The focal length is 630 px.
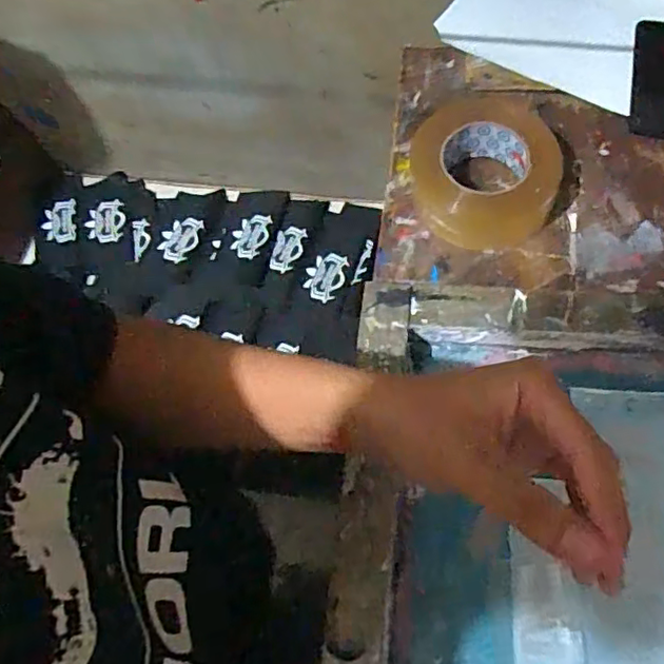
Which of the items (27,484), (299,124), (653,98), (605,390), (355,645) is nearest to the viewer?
(27,484)

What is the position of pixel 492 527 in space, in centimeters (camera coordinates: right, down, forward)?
(11.6, 13.0, 45.7)

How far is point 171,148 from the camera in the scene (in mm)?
1316

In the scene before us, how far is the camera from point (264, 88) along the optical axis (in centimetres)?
106.8

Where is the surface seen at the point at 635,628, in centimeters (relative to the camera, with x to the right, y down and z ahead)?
(20.2, 18.9, 42.8)

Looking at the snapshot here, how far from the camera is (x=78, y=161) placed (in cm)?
142.8

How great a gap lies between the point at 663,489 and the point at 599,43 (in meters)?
0.456

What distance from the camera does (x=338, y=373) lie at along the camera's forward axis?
346mm

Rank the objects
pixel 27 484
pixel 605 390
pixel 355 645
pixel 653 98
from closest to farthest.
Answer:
1. pixel 27 484
2. pixel 355 645
3. pixel 605 390
4. pixel 653 98

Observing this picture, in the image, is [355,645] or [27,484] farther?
[355,645]

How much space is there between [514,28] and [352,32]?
1.156ft

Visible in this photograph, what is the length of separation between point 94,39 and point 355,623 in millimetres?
1005

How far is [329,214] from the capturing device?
1.349 metres

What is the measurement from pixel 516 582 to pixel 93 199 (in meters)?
1.301

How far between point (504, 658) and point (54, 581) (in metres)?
0.285

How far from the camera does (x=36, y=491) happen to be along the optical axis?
1.034 ft

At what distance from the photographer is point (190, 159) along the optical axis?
133.8cm

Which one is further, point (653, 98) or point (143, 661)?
point (653, 98)

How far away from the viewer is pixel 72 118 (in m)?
1.301

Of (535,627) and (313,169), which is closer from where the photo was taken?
(535,627)

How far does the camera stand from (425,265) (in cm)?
54.1

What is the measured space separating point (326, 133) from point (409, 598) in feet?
2.850

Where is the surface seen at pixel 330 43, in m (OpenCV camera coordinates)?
(-0.002, -0.467, 0.944)
